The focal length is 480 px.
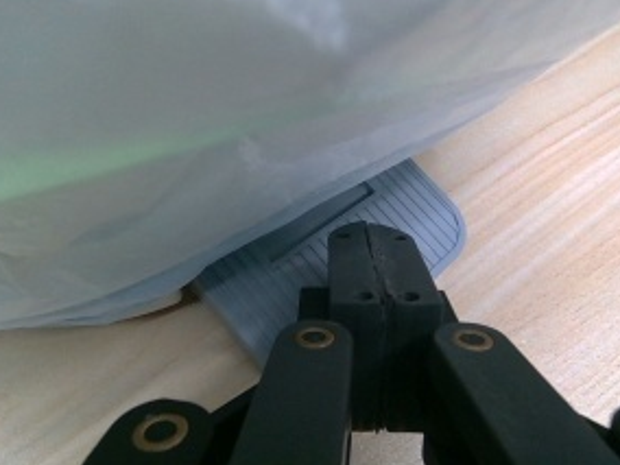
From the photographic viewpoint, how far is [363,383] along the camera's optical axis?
0.079m

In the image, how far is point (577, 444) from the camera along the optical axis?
0.049m

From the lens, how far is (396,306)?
76mm

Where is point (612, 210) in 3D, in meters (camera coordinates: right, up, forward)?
(0.097, 0.007, 0.148)

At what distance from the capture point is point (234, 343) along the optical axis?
0.118 metres

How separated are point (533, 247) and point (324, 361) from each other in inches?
3.85

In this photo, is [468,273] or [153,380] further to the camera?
[468,273]

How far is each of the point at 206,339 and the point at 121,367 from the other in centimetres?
2.1

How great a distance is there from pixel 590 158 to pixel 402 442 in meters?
0.119

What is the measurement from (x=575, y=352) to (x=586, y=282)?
23 millimetres

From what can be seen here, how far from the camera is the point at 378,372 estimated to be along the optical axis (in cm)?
7.8

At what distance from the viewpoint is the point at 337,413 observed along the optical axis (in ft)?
0.181

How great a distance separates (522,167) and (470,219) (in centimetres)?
3.1

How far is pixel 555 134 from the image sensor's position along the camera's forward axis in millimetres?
166

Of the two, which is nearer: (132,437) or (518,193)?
(132,437)

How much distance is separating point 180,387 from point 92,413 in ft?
0.064

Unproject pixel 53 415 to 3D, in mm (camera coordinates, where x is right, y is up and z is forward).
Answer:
(-58, -41, 107)

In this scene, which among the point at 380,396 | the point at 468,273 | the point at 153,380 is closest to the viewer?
the point at 380,396

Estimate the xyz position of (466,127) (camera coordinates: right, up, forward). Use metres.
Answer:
(0.055, 0.037, 0.165)

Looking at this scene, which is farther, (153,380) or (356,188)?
(356,188)

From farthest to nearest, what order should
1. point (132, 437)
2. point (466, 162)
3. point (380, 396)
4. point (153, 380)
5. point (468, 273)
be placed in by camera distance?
point (466, 162)
point (468, 273)
point (153, 380)
point (380, 396)
point (132, 437)

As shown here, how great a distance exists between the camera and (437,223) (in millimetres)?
132

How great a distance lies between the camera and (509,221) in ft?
0.470
